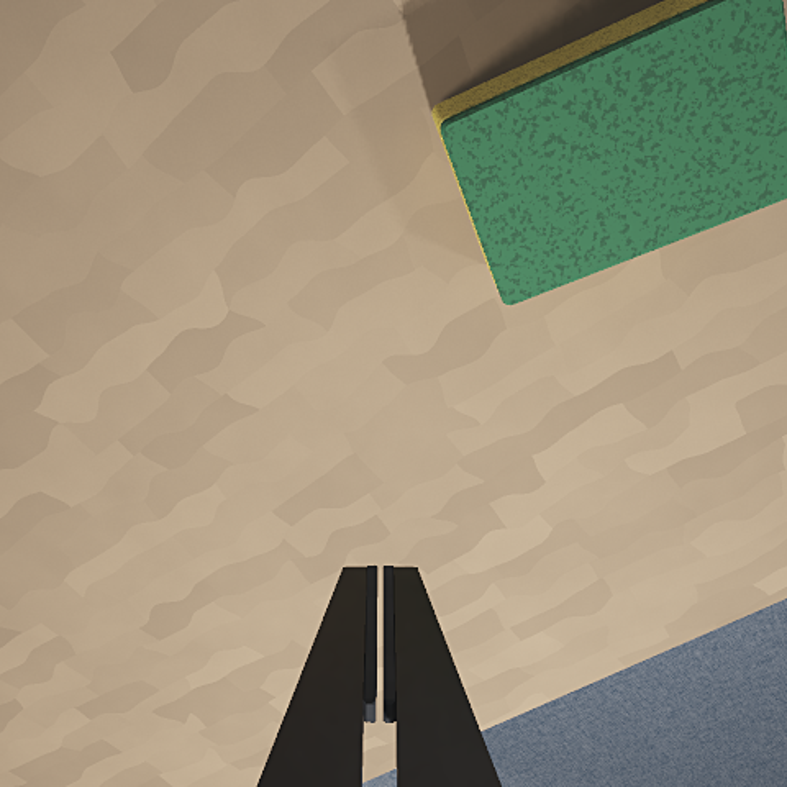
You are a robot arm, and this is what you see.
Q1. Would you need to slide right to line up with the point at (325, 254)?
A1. No

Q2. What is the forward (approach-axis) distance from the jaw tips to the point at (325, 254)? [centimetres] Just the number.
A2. 15.8

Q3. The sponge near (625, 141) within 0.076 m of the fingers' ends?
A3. No

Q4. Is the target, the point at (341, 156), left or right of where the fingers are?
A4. left

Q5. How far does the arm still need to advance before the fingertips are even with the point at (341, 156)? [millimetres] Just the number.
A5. 158

